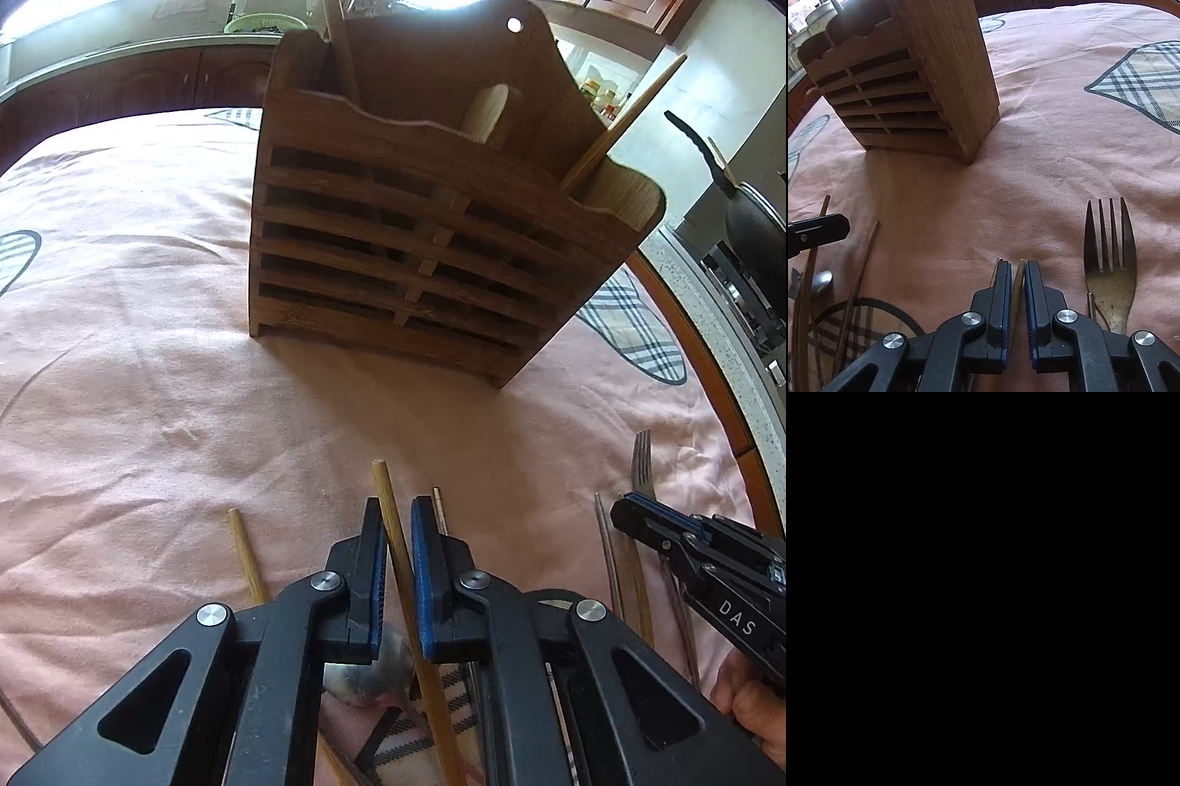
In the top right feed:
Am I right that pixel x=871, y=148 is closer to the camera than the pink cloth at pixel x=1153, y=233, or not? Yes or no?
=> No
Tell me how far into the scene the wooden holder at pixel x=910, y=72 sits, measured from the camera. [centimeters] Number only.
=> 13.4
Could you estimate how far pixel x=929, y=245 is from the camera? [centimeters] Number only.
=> 15.7
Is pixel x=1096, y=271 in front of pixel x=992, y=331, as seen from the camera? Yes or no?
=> No
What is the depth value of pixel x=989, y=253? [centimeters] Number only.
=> 14.1
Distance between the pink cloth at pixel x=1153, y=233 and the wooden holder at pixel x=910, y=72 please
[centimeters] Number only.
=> 16.6
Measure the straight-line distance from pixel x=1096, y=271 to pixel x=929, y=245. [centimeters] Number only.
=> 10.0
